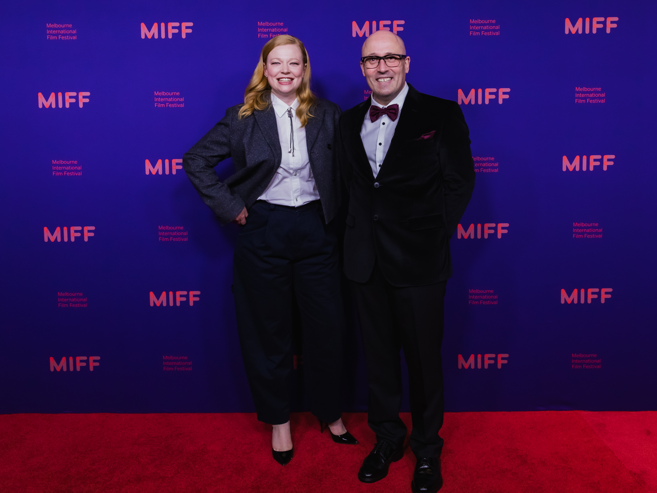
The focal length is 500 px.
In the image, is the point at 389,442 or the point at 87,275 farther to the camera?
the point at 87,275

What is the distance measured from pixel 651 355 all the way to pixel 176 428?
8.08 ft

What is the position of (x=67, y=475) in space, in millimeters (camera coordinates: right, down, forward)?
(-1105, 970, 2143)

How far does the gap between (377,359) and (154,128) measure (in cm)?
156

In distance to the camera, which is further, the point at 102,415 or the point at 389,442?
the point at 102,415

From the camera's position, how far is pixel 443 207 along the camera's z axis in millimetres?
1986

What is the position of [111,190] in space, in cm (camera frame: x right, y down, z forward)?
(-110, -28, 257)

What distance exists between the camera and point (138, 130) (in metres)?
2.52

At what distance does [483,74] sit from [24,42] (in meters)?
2.24

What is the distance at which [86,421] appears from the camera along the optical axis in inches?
103

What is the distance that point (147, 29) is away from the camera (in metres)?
2.46

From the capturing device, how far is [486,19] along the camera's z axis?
7.84 feet

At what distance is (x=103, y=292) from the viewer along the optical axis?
104 inches

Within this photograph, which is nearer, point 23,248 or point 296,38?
point 296,38

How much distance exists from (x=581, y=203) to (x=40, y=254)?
2762 millimetres

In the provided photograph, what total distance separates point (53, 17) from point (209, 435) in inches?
85.7

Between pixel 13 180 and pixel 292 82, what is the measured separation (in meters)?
1.56

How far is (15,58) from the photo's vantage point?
8.16ft

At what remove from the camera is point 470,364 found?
2.62m

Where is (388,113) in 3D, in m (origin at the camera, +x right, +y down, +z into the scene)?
(0.23, -0.52, 1.96)

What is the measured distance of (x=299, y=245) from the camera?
7.13ft
